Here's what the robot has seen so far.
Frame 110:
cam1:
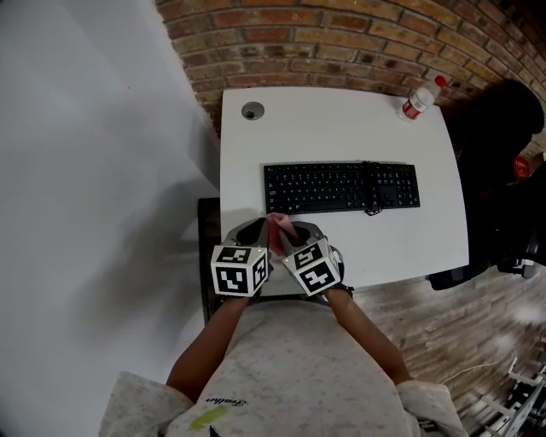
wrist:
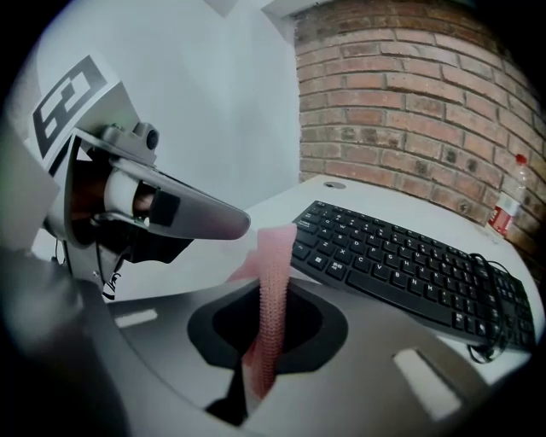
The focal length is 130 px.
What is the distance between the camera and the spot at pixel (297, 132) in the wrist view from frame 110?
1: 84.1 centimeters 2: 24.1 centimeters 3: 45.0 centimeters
3
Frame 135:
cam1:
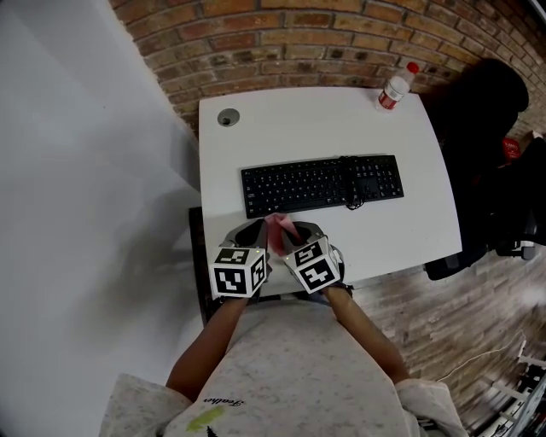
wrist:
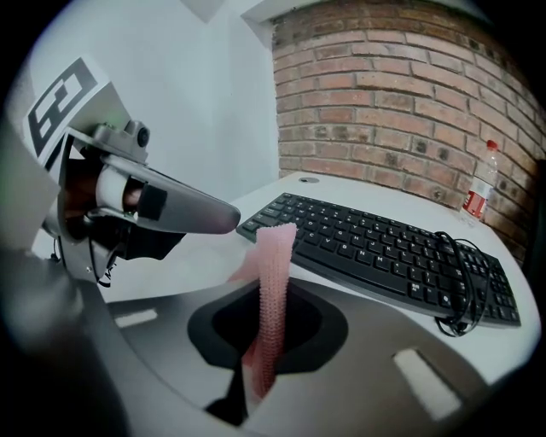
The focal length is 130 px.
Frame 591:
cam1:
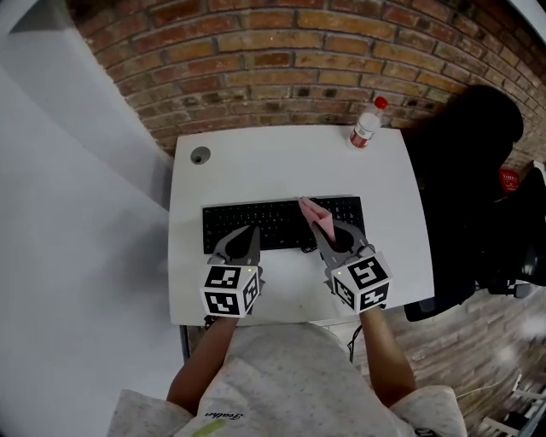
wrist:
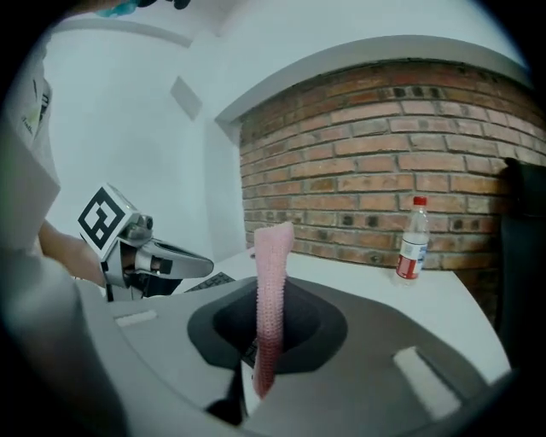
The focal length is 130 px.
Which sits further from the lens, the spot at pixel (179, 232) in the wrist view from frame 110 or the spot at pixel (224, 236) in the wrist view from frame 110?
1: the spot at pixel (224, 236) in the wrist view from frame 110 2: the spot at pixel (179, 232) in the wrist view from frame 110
1
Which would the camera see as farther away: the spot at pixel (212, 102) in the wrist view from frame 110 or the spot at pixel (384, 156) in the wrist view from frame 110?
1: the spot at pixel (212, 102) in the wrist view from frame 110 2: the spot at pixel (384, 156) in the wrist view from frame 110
2
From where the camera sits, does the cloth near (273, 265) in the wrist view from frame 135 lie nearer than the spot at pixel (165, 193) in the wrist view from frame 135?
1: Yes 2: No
2
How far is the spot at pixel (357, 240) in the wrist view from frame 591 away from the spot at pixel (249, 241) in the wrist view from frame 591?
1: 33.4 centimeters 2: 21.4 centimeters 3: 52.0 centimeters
3
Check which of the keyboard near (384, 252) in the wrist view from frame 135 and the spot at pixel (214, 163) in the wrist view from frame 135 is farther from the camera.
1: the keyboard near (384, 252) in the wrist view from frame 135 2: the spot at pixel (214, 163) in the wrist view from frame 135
2
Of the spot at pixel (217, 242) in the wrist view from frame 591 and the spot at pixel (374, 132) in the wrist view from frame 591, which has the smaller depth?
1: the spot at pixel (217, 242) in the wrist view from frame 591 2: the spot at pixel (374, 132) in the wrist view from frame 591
2
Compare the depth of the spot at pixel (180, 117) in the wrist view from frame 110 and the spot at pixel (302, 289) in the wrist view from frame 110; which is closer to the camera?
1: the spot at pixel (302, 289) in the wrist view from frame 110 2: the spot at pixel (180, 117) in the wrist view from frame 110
1
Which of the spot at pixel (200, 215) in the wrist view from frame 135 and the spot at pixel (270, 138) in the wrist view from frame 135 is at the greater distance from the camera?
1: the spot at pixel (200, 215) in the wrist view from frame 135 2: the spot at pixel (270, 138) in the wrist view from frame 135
2
